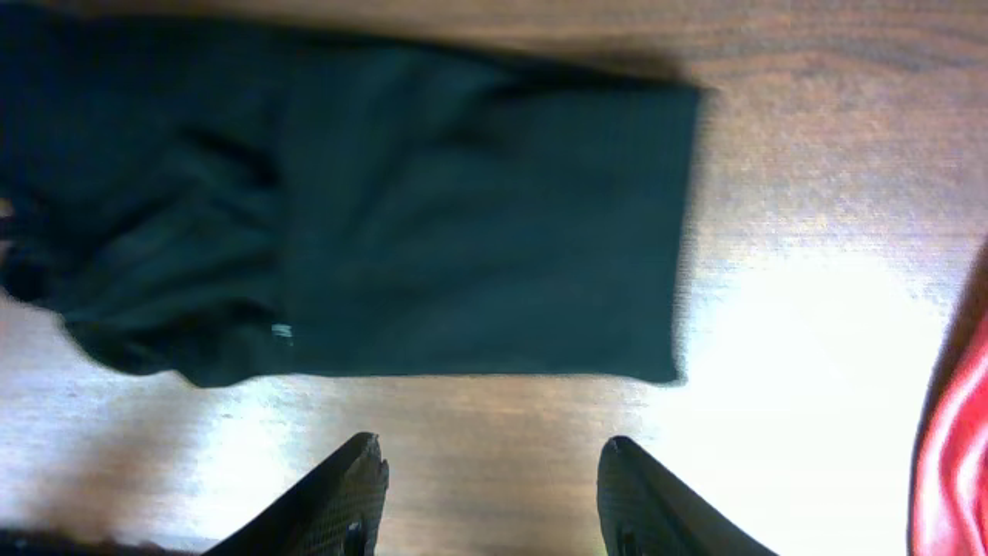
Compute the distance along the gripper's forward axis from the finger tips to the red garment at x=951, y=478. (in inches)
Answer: 4.8 in.
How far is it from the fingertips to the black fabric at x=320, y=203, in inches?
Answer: 8.3 in.
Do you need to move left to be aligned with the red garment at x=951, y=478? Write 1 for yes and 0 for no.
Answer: 0
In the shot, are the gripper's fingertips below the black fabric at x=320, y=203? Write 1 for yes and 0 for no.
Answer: 1.
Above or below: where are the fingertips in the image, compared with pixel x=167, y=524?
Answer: Above.
